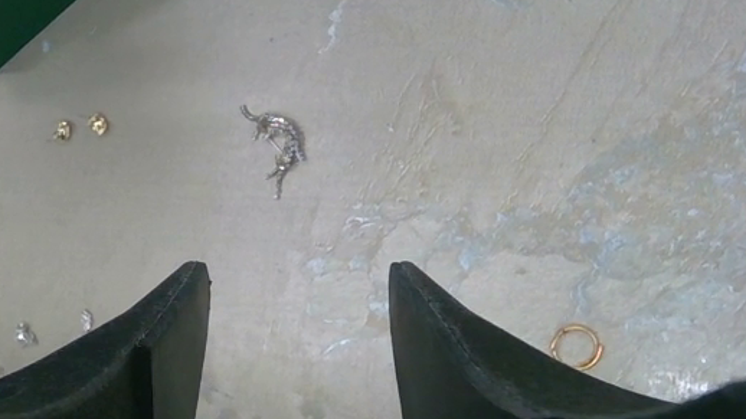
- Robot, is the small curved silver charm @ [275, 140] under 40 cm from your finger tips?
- Yes
